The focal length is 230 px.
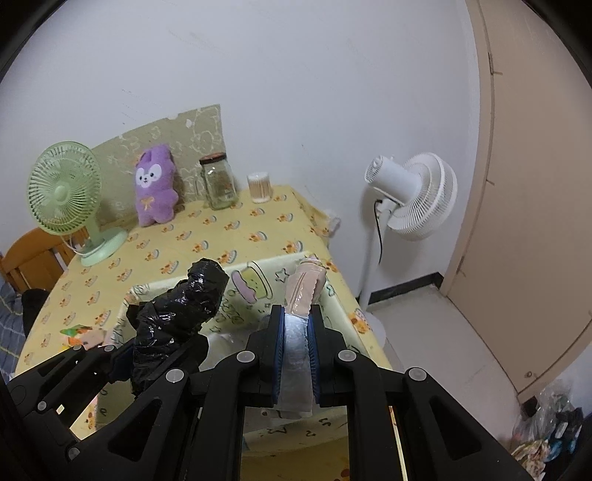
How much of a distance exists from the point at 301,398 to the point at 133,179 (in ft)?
2.47

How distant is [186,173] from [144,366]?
2.110 ft

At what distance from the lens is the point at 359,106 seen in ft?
1.94

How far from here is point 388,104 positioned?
59.6 centimetres

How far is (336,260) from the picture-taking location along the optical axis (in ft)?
3.04

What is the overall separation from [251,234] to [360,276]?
27.42 inches

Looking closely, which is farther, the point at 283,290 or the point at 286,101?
the point at 286,101

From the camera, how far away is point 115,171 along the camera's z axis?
520 millimetres

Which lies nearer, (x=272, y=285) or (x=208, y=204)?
(x=272, y=285)

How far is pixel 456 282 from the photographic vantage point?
104.8 cm

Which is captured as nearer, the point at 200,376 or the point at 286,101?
the point at 200,376

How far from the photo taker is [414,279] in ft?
3.78

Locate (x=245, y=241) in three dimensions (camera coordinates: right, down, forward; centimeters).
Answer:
(-9.3, -2.6, 43.2)

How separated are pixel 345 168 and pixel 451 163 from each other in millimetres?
534

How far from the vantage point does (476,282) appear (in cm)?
89.8

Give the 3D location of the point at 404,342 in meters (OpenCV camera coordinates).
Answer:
(0.546, 0.431, 0.980)

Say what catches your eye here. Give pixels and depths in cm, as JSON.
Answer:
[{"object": "white floor fan", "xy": [411, 195], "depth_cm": 58.5}, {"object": "black roll", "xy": [181, 307], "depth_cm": 11.6}]

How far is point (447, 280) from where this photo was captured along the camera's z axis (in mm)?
1105
